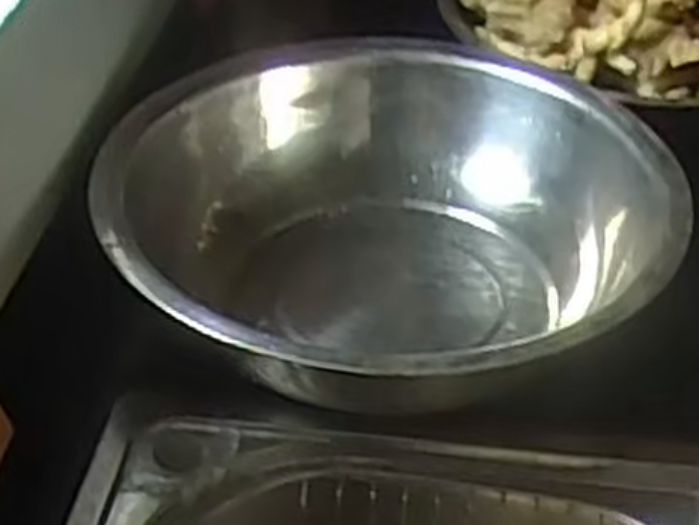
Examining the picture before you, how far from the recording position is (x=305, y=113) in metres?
0.889

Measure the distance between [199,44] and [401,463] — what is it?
0.449 meters

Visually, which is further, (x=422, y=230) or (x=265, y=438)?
(x=422, y=230)

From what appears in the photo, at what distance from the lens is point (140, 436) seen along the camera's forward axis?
0.744m

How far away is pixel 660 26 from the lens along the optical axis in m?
0.900

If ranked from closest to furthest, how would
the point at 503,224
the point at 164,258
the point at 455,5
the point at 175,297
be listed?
1. the point at 175,297
2. the point at 164,258
3. the point at 503,224
4. the point at 455,5

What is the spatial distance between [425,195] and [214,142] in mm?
170

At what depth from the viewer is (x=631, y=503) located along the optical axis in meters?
0.712

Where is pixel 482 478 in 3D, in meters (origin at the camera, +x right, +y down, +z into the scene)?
(0.082, 0.133, 0.721)

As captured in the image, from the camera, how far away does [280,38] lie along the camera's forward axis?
102.4cm

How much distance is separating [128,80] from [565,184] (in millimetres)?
387

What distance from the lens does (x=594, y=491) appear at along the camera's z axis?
71.8cm

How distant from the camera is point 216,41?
1.020 m

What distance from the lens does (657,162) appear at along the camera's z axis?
79.7cm

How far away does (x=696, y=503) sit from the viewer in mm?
697

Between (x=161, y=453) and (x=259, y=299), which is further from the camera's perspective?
(x=259, y=299)

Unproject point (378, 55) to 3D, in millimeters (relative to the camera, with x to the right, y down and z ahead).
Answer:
(23, -157, 924)

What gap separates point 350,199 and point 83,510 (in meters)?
0.342

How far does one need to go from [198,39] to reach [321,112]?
0.553 feet

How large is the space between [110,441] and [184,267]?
0.132 meters

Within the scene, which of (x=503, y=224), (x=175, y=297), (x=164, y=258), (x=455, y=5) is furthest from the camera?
(x=455, y=5)

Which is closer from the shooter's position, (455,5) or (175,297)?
(175,297)

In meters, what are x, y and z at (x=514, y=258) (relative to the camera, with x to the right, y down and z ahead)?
(0.123, -0.003, 0.881)
